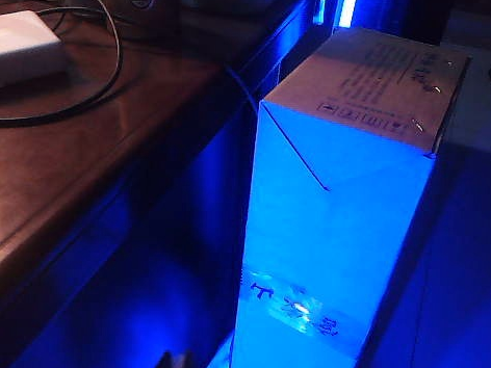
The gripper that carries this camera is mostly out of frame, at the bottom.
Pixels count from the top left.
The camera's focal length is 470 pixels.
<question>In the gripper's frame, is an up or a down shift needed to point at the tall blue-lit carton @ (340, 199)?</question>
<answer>down</answer>
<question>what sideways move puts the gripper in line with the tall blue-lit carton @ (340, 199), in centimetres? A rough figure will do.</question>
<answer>right 9</answer>
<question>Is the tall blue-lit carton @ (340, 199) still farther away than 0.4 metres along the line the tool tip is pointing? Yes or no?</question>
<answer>No.</answer>
